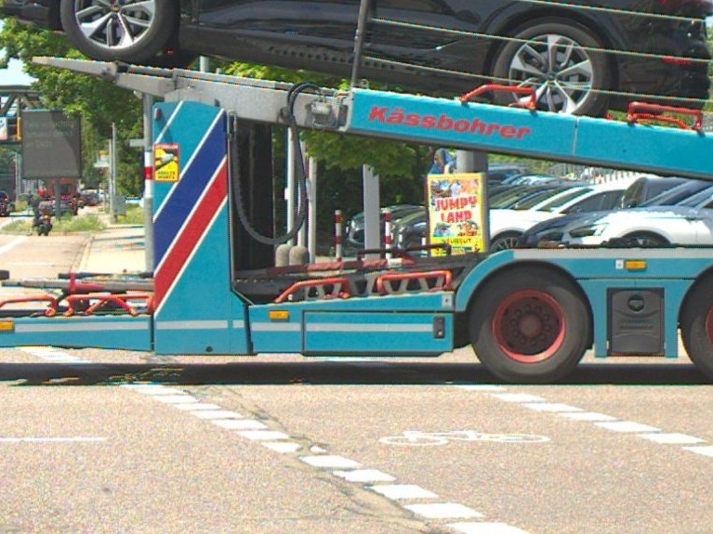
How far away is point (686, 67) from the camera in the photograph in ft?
68.5

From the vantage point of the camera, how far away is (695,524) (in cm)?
1313

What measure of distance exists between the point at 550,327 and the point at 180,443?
16.7 ft

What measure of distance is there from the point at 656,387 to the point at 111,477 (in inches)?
244

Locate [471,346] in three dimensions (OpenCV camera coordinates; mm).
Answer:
(739, 510, 20624)

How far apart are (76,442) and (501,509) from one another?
3.72 meters

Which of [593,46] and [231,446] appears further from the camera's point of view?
[593,46]

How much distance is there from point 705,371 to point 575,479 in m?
7.69

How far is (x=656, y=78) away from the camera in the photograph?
20.9m

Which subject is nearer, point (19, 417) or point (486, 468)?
point (486, 468)

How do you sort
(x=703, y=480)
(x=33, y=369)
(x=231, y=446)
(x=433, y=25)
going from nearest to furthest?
(x=703, y=480) < (x=231, y=446) < (x=433, y=25) < (x=33, y=369)

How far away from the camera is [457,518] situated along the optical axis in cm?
1330

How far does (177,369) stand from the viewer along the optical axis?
22.6 metres

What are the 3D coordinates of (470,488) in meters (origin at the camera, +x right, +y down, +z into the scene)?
(0.51, 0.99, 14.42)

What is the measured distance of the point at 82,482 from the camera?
14669mm

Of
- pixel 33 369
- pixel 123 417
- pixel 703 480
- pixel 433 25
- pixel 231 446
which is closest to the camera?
pixel 703 480

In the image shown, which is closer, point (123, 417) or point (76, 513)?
point (76, 513)

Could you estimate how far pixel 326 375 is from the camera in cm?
2114

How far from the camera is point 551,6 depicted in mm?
20890

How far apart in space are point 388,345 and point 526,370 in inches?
86.9

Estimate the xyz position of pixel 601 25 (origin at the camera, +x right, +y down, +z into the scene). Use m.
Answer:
(1.60, -1.57, 20.98)

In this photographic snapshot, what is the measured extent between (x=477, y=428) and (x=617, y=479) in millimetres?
2658

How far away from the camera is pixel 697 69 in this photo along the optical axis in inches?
820
